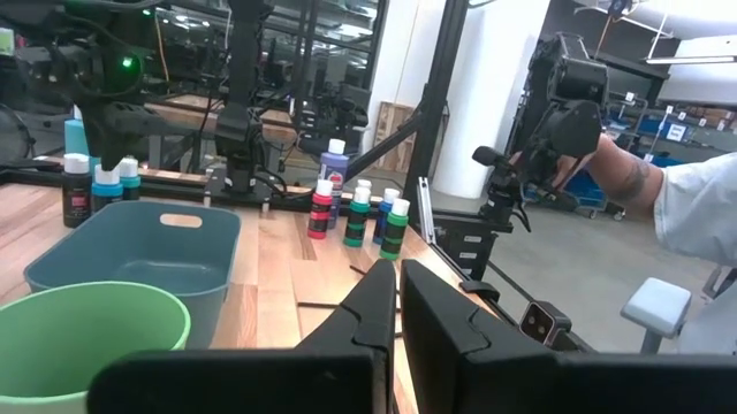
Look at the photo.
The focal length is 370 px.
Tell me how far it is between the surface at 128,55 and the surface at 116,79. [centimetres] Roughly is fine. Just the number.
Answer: 3
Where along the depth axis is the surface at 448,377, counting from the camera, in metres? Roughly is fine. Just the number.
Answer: 0.07
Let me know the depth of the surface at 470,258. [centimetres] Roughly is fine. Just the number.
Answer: 90
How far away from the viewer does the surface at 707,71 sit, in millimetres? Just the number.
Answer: 4239
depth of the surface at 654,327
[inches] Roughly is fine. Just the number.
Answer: 30
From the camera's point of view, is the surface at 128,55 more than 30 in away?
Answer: no
